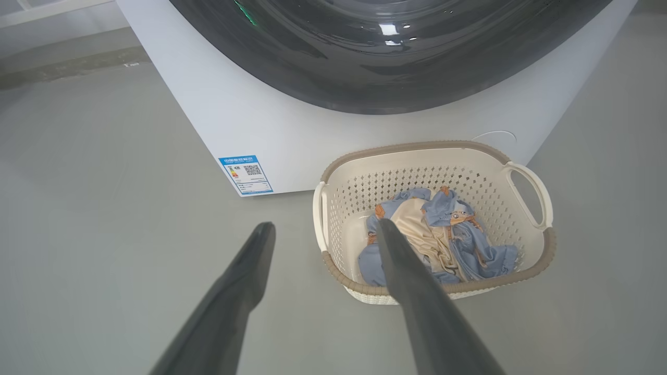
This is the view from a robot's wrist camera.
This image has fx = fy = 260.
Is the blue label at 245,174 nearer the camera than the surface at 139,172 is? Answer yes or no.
Yes.
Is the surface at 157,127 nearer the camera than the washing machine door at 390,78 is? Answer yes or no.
No.
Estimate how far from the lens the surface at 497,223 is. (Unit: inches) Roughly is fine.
Its depth is about 15 in.
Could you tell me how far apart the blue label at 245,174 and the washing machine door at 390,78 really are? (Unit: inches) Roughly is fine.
The distance is about 12 in.
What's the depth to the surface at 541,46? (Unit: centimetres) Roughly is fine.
I'd estimate 26 cm.
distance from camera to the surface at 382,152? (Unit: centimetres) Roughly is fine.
Close to 41 cm.
